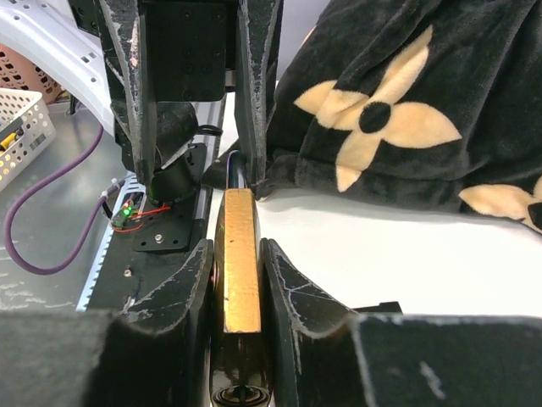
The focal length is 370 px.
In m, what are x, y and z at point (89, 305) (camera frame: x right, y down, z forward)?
(-0.197, 0.111, 0.381)

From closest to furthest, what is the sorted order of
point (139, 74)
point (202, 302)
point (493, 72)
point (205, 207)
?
1. point (202, 302)
2. point (139, 74)
3. point (493, 72)
4. point (205, 207)

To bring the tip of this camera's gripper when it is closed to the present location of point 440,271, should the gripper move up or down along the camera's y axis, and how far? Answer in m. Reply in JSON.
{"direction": "down", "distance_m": 0.051}

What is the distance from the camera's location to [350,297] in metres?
0.369

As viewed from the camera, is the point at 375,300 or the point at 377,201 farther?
the point at 377,201

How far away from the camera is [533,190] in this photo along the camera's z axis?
37.5cm

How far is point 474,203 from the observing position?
1.331 ft

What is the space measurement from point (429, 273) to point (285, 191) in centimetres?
19.3

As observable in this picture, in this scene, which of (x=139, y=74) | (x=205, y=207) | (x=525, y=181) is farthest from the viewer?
(x=205, y=207)

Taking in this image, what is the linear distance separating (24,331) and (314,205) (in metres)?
0.433

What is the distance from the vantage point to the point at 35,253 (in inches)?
17.44

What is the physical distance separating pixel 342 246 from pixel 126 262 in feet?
0.815

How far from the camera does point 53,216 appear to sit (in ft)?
1.595

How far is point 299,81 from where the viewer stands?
41.9 cm

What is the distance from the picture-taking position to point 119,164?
1.813 feet

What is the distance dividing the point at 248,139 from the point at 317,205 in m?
0.324

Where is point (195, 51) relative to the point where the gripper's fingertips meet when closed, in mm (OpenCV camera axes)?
(-27, -95, 36)

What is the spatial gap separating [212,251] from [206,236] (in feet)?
1.056

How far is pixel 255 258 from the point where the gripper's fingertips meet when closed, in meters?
0.052

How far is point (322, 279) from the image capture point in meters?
0.385

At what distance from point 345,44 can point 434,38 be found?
90 millimetres

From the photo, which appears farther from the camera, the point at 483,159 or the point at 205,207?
the point at 205,207

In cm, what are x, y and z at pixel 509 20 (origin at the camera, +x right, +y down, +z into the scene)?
(20.4, -15.7, 32.8)

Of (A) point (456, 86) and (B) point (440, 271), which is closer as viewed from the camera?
(A) point (456, 86)

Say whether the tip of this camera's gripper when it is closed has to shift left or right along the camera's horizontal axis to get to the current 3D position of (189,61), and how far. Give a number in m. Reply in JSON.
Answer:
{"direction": "left", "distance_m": 0.030}

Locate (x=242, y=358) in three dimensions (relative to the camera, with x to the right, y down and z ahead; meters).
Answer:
(-0.007, 0.036, 0.084)

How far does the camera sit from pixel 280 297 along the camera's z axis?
0.087 m
